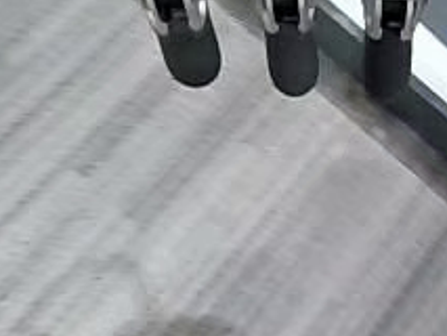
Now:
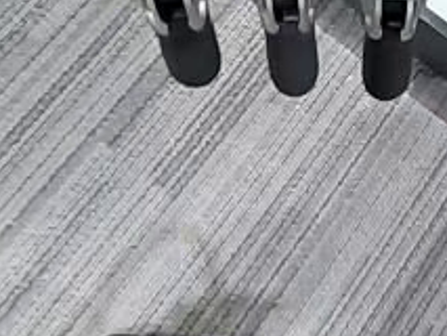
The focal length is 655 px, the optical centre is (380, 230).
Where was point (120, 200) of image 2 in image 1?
[87, 231]
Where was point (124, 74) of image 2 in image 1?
[103, 106]
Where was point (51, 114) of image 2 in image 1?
[23, 140]
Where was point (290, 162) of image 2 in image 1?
[263, 203]
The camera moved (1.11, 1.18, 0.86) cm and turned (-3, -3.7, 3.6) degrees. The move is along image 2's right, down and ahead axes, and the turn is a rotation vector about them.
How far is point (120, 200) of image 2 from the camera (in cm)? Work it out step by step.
In image 1: (87, 231)
Lens distortion: small
Corrected for the turn = (87, 231) rotated by (3, 3.7, -3.6) degrees = (136, 214)
Shift in x = 136 − 120 = 16 px
Pixels from centre = 136 − 380 = -244 px
Depth = (focal length × move right − pixels from centre × move ahead) ÷ shift = (655 × 1.11 − (-244) × 0.86) ÷ 16 = (727.05 − (-209.84)) ÷ 16 = 936.89 ÷ 16 = 58.6 cm
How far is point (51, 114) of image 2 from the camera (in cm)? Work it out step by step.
In image 1: (23, 140)
Lens distortion: small
Corrected for the turn = (23, 140) rotated by (3, 3.7, -3.6) degrees = (68, 129)
Shift in x = 68 − 51 = 17 px
Pixels from centre = 68 − 380 = -312 px
Depth = (focal length × move right − pixels from centre × move ahead) ÷ shift = (655 × 1.11 − (-312) × 0.86) ÷ 17 = (727.05 − (-268.32)) ÷ 17 = 995.37 ÷ 17 = 58.6 cm
